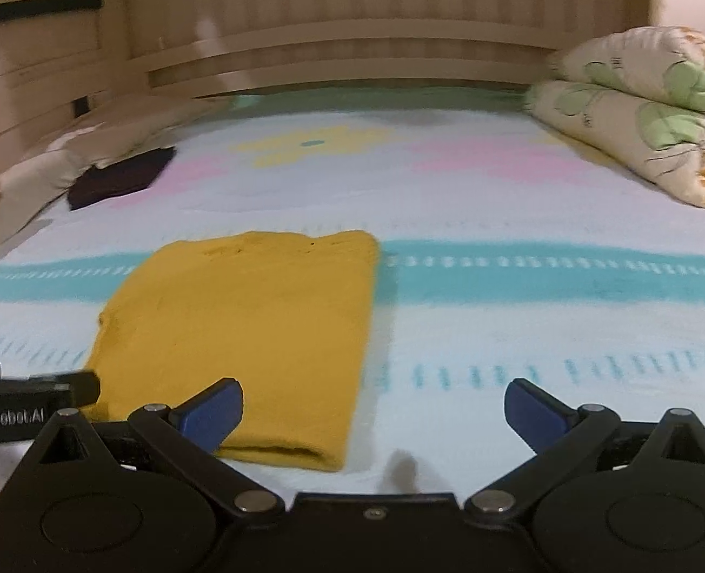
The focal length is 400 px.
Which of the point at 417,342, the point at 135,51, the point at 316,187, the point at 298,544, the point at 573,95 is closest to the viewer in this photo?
the point at 298,544

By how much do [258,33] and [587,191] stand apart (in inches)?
43.32

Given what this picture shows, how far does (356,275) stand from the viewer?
28.4 cm

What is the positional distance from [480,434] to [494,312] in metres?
0.109

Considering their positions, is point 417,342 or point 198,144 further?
point 198,144

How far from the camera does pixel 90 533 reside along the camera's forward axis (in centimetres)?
4.2

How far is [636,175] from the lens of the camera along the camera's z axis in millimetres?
520

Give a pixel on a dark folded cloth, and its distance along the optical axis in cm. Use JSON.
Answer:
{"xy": [121, 177], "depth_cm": 65.3}

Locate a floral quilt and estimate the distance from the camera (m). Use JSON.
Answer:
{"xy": [664, 114], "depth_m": 0.425}

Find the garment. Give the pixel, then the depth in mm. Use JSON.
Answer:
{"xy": [243, 331], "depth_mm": 239}

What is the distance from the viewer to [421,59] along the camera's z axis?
1092 millimetres

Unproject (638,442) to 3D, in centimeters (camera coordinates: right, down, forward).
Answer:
(6.4, 3.5, 6.9)

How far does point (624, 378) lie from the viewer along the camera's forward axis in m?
0.205

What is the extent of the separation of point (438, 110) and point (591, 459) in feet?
3.255

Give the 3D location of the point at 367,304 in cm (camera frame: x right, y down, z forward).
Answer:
(1.0, 1.2, 26.4)

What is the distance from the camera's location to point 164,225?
469 mm

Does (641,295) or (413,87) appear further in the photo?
(413,87)

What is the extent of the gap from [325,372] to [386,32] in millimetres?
1181

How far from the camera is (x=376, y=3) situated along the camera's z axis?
1026 millimetres

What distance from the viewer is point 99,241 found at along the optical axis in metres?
0.447
